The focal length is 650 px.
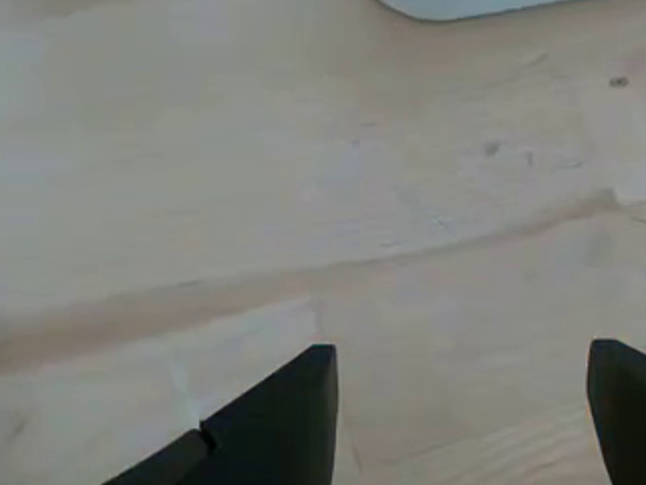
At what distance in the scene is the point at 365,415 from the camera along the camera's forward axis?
0.161 metres

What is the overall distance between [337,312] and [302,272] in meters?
0.014

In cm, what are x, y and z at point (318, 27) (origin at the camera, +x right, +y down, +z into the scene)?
(-0.1, -6.3, 19.2)

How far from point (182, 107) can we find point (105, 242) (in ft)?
0.137

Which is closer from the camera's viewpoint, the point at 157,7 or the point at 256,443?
the point at 256,443

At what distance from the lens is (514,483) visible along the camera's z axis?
0.157 m

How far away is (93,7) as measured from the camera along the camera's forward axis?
0.627 feet

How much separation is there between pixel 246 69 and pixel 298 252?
0.182 ft

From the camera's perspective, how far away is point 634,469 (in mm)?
85

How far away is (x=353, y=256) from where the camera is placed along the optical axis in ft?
0.565

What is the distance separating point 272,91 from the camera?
18.5 centimetres

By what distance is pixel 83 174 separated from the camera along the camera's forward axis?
17.7 centimetres

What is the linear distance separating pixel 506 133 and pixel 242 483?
14.5 centimetres

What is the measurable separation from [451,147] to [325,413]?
109 mm

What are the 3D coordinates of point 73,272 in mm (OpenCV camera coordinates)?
(-61, 8, 170)

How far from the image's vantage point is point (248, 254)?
0.564 feet

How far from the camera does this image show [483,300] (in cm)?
17.0

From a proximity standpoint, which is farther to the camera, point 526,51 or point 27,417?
point 526,51

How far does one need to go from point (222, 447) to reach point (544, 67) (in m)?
0.160

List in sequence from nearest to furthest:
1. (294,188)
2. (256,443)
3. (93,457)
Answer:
(256,443) → (93,457) → (294,188)

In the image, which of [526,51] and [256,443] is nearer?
[256,443]

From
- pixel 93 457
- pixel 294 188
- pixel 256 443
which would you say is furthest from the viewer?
pixel 294 188

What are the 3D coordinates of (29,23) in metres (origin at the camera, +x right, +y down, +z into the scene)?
(-0.080, -0.060, 0.189)
